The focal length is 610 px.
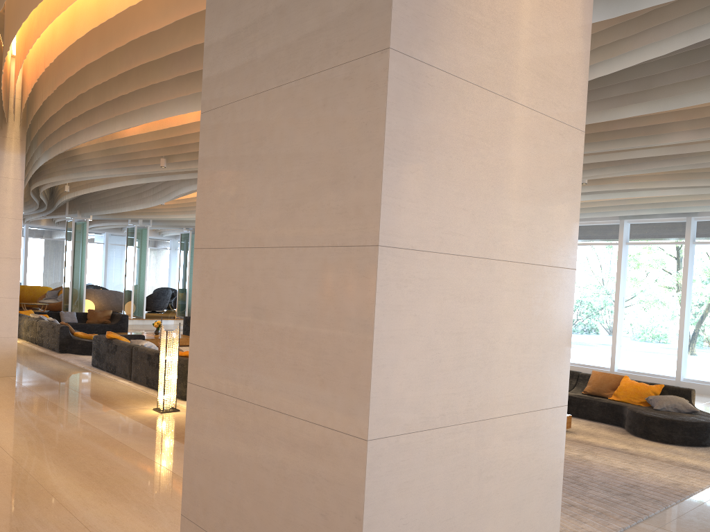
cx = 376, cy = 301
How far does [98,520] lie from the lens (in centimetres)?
431

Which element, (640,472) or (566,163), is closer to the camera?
(566,163)

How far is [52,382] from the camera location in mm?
9446

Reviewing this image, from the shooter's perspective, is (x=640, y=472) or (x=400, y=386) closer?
(x=400, y=386)

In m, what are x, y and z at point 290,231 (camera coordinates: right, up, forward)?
(-0.32, 0.26, 2.30)

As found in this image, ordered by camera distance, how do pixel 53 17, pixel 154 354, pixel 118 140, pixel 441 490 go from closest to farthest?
1. pixel 441 490
2. pixel 53 17
3. pixel 154 354
4. pixel 118 140

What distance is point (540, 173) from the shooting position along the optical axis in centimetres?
256

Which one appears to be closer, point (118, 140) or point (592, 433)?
point (592, 433)

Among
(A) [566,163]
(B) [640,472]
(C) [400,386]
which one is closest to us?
(C) [400,386]

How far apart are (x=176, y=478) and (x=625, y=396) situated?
6.23 meters

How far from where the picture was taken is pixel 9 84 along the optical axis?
9385mm

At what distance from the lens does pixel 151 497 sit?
15.8 ft

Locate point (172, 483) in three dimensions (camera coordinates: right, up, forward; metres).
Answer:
(-1.71, -1.53, 5.16)

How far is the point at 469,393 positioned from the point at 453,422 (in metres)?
0.13

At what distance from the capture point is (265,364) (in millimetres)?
2400

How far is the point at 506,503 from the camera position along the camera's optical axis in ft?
8.29

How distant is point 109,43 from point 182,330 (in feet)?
48.5

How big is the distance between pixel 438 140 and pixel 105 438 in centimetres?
565

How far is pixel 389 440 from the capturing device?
2.04 metres

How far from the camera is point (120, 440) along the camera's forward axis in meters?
6.38

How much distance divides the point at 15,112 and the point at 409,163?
32.3ft

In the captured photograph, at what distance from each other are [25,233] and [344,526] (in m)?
27.2

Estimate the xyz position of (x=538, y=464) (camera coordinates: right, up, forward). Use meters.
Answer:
(0.71, -0.71, 2.68)
